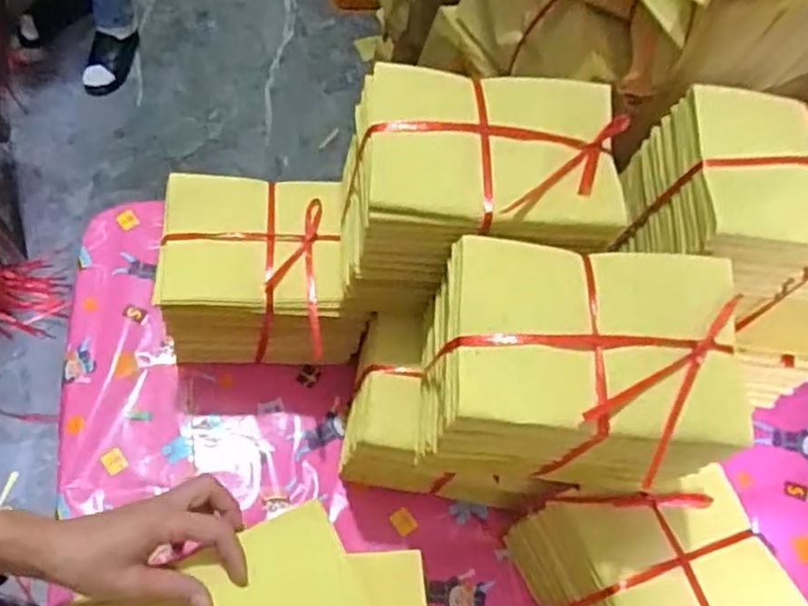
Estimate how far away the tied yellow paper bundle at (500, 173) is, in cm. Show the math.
Endpoints: (342, 187), (622, 189)
Physical size ≈ 19.7 cm
Apparent size = √((622 − 342)² + (189 − 187)²) = 280 px
Focal length ≈ 710 px
Depth = focal length × physical size / apparent size = 710 × 19.7 / 280 = 50.0 cm
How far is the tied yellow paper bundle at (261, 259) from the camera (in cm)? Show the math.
Endpoints: (162, 316), (366, 316)
Physical size ≈ 17.7 cm
Apparent size = 366 − 162 = 204 px
Depth = focal length × physical size / apparent size = 710 × 17.7 / 204 = 61.6 cm
